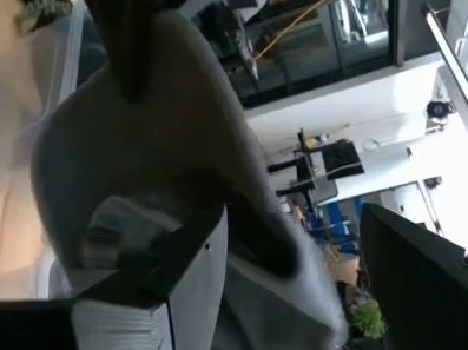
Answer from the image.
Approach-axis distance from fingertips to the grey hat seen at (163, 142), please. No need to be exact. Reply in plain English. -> The approach depth from the fingertips to the grey hat seen at (163, 142) is about 95 millimeters.
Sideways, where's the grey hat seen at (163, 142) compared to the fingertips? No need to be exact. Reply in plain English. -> The left/right displacement of the grey hat seen at (163, 142) relative to the tool tip is 64 millimeters to the left.
